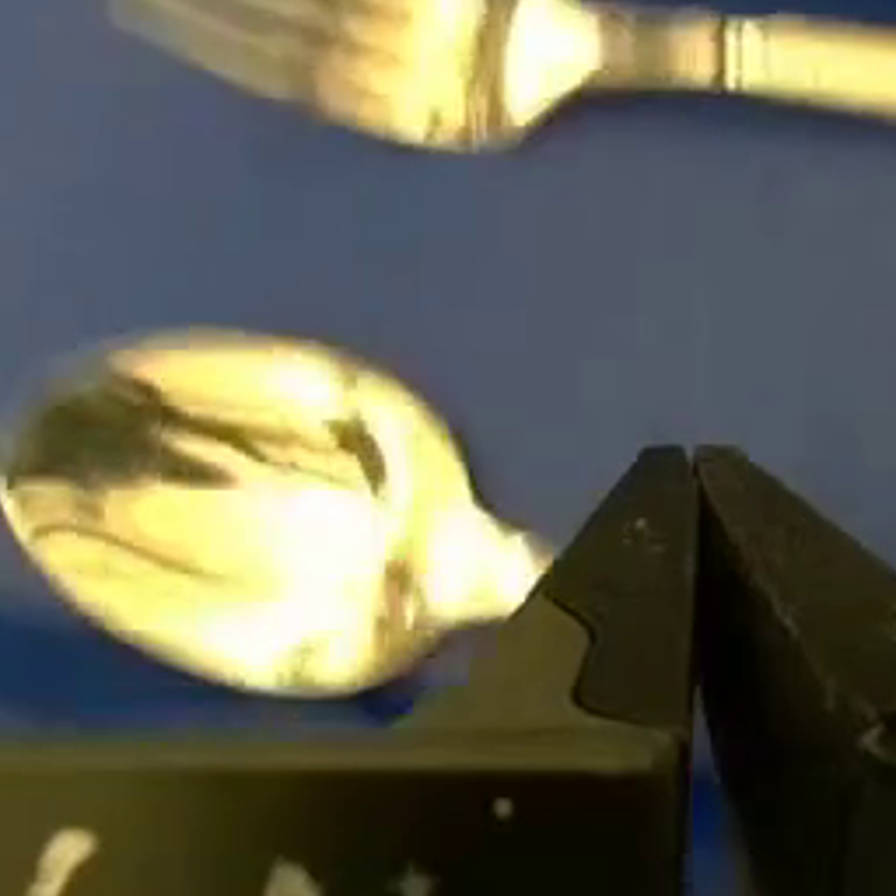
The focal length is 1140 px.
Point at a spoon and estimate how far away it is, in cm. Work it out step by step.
Location: (215, 502)
Edges: (109, 633), (414, 393)
Size in the image = √((414 − 109)² + (633 − 393)²) = 388 px
Actual size ≈ 5.0 cm
Depth = focal length × actual size ÷ size in the image = 1140 × 5.0 ÷ 388 = 14.7 cm
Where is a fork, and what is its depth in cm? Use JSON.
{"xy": [512, 47], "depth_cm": 16.9}
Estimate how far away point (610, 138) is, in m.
0.164
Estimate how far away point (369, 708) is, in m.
0.138
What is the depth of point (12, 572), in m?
0.162
